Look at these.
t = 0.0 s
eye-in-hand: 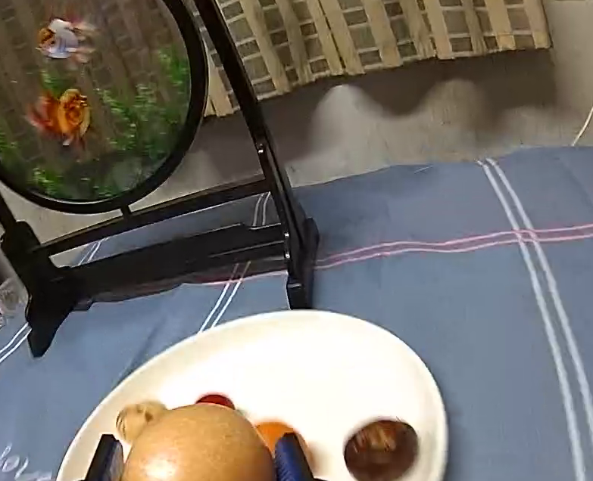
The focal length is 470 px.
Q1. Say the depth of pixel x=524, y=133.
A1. 962 millimeters

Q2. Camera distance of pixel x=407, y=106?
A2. 1012 millimeters

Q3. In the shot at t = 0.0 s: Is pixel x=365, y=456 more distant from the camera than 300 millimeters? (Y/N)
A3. N

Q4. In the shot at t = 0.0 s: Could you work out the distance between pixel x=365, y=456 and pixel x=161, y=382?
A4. 189 millimeters

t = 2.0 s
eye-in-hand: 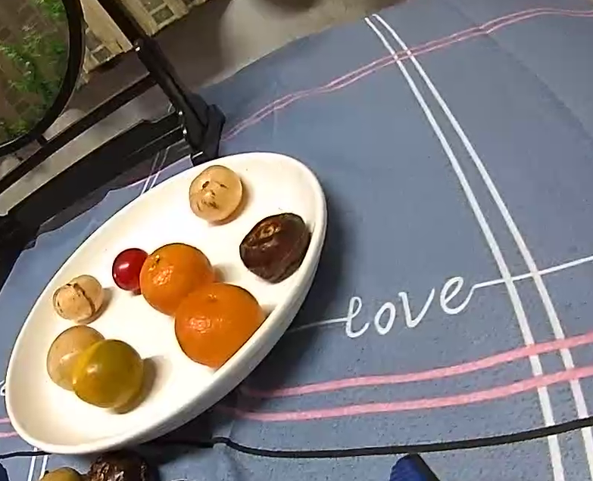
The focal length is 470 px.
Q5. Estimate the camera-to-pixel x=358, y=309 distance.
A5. 231 millimeters

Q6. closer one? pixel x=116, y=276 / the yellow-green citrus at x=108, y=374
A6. the yellow-green citrus at x=108, y=374

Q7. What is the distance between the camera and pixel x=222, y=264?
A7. 308 millimeters

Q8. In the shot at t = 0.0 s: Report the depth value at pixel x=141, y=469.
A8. 90 millimeters

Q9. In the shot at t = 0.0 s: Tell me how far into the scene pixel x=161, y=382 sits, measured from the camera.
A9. 347 millimeters

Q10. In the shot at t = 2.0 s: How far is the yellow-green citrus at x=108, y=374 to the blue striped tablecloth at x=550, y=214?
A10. 247 millimeters

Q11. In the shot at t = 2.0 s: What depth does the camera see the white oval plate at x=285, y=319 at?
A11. 211 millimeters

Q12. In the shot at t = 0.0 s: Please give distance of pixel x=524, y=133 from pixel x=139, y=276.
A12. 889 millimeters

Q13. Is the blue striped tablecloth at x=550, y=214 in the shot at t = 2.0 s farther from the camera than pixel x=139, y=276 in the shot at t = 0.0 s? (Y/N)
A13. N

